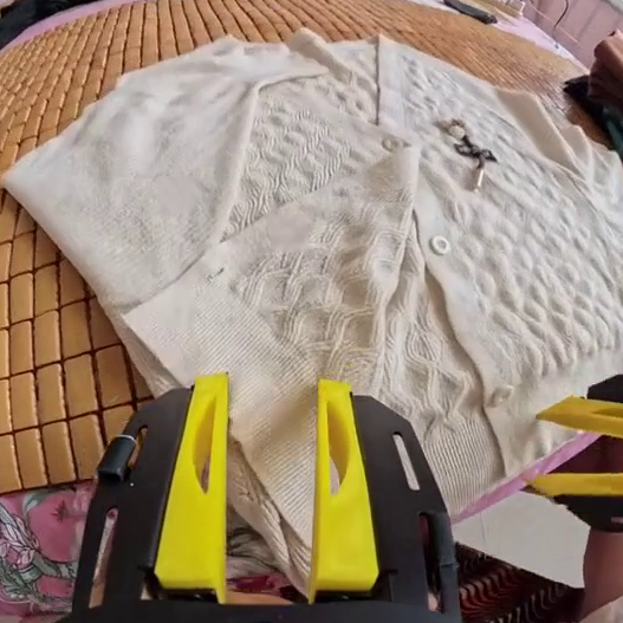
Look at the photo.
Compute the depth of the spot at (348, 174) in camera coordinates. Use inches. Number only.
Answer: 11.6
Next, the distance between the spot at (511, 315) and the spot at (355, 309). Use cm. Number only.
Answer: 14.2
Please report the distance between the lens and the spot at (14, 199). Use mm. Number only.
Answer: 253
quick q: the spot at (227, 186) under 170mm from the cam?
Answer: no
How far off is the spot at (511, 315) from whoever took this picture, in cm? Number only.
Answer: 25.9
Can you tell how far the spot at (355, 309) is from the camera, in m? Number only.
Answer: 0.231
